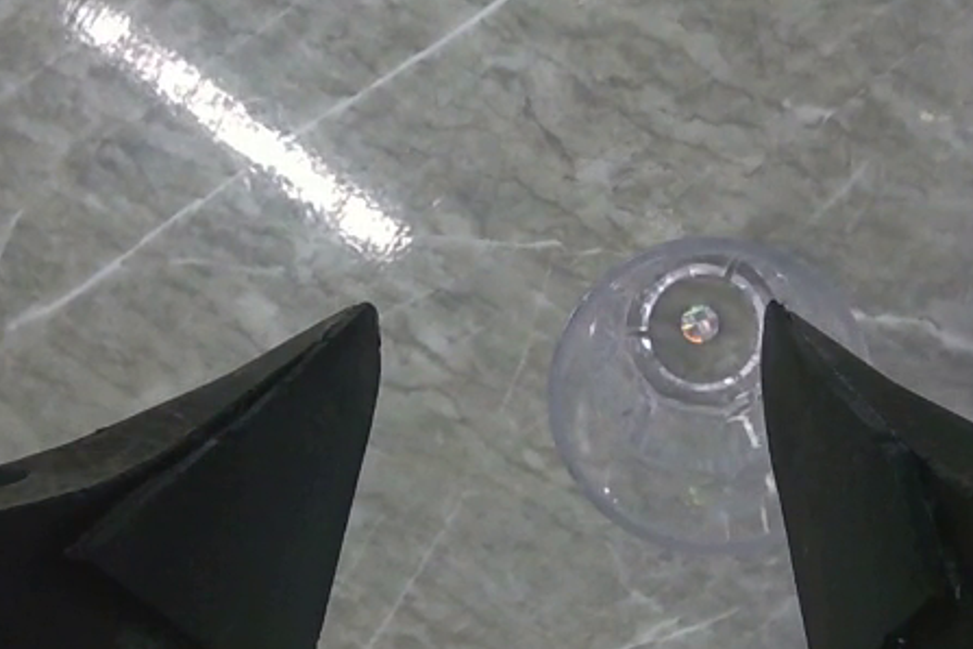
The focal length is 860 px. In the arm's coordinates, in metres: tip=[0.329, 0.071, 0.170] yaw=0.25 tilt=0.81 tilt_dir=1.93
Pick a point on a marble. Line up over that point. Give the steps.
Marble: at (297, 9)
Going straight down, the gripper lands at: (632, 240)
Error right in the picture ≈ -0.123 m
Error up in the picture ≈ 0.083 m
Picture right, in the arm's axes = (cos(yaw), sin(yaw)) = (cos(0.25), sin(0.25)) = (0.969, 0.247)
Picture up, in the arm's axes = (-sin(yaw), cos(yaw)) = (-0.247, 0.969)
Move = error right × picture right + error up × picture up = -0.123 × (0.969, 0.247) + 0.083 × (-0.247, 0.969) = (-0.140, 0.050) m
Goal = tip + move = (0.329, 0.071) + (-0.140, 0.050) = (0.189, 0.121) m
Length of the move = √((-0.140)² + 0.050²) = 0.149 m
Lined up to begin with (within 0.02 m)? 0.149 ≥ 0.02, so no
